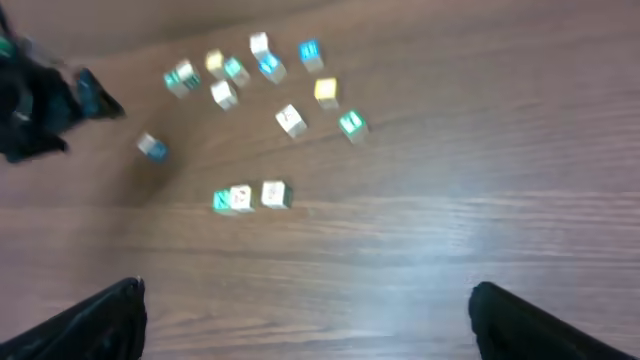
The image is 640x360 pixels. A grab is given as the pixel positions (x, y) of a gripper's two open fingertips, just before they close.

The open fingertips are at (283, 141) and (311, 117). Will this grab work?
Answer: Yes

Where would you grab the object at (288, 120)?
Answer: [[281, 135], [307, 114]]

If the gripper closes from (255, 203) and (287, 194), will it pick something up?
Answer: No

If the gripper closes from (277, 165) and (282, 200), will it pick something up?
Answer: No

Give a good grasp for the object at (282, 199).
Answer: [[280, 180], [285, 216]]

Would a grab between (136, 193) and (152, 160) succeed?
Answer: No

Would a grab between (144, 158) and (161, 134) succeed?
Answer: Yes

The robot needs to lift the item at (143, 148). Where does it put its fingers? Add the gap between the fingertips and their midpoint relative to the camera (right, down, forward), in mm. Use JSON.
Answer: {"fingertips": [[148, 165], [162, 133]], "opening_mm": 64, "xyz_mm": [-295, -53, 592]}

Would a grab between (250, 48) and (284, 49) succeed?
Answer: Yes

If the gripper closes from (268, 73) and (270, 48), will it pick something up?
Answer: No

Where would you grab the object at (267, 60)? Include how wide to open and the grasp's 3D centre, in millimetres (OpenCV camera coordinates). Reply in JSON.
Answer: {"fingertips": [[256, 69], [282, 52]], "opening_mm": 54, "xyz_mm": [-84, -207, 568]}

